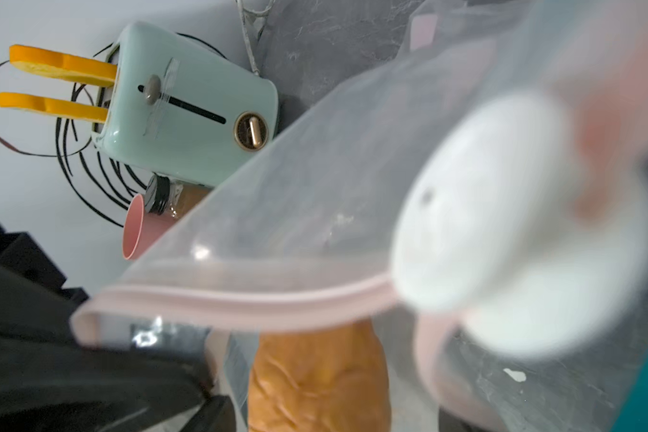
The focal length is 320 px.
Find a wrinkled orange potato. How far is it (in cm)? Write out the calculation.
Pixel: (318, 404)
Endpoints: (248, 417), (390, 417)
Apparent size = 390 - 248 = 142 px
True size ≈ 5.1 cm
Depth = focal length × true size / apparent size = 320 × 5.1 / 142 = 11.5 cm
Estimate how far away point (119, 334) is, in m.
0.082
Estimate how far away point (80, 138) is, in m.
0.454
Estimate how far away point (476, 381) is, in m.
0.196
